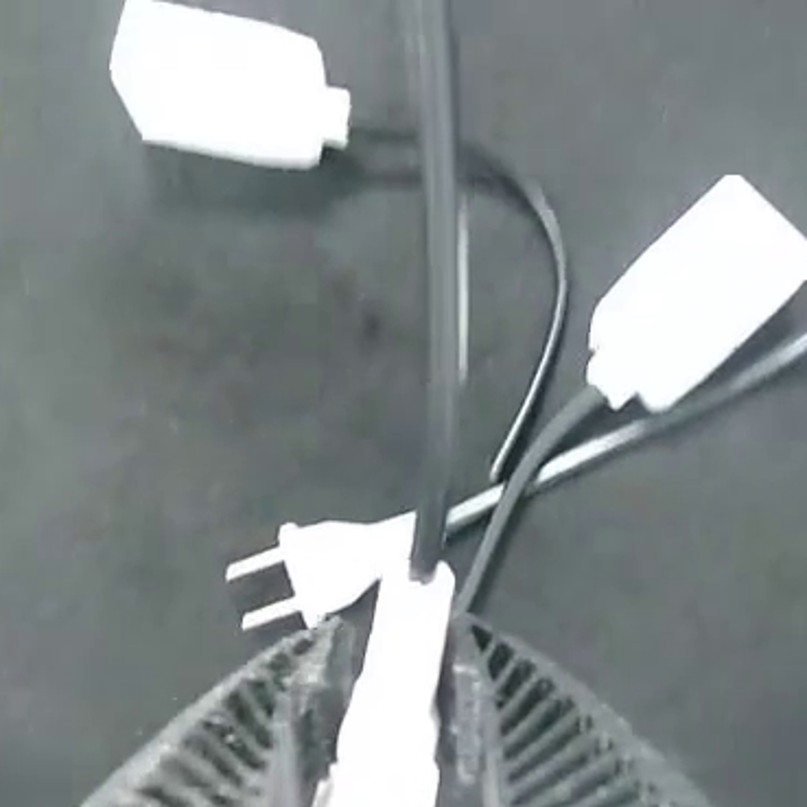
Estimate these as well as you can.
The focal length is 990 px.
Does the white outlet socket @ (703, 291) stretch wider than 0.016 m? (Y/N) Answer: Y
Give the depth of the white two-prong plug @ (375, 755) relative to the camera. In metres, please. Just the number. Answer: 0.119
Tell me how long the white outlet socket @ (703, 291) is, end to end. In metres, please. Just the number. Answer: 0.061
